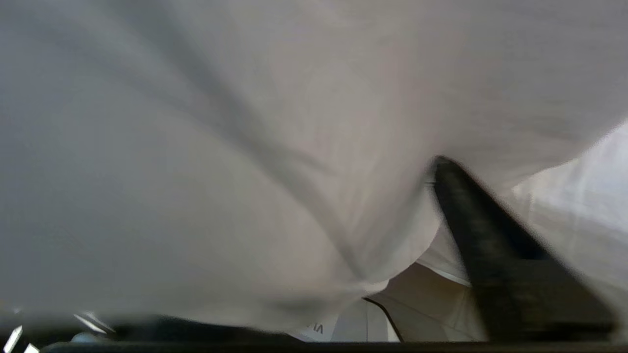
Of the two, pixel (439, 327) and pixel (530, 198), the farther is pixel (439, 327).
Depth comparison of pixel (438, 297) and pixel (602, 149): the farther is pixel (438, 297).
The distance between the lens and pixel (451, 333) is 72.8 cm.
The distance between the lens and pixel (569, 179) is 24.3 cm.
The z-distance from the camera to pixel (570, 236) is 25.4 cm.
